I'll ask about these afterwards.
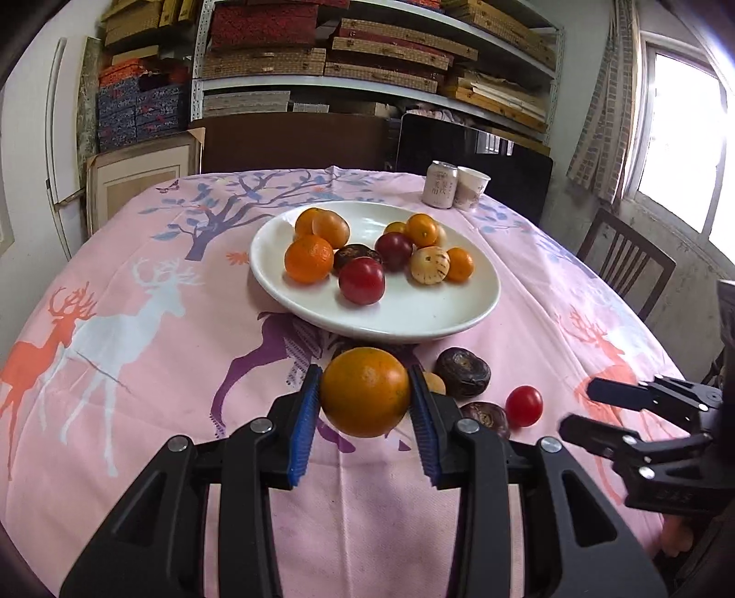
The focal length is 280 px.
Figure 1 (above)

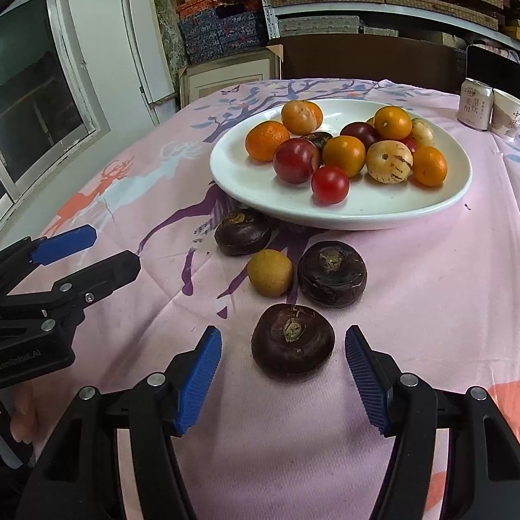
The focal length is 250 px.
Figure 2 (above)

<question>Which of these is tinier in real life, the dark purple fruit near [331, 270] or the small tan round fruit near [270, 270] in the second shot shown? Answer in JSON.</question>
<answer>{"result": "small tan round fruit"}</answer>
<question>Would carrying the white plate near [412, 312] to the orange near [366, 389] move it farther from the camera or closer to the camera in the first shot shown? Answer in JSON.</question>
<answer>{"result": "closer"}</answer>
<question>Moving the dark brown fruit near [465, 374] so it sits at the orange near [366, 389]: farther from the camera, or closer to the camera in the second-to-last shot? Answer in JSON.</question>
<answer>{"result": "closer"}</answer>
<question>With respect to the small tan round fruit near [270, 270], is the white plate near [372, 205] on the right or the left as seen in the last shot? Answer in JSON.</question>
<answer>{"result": "right"}</answer>
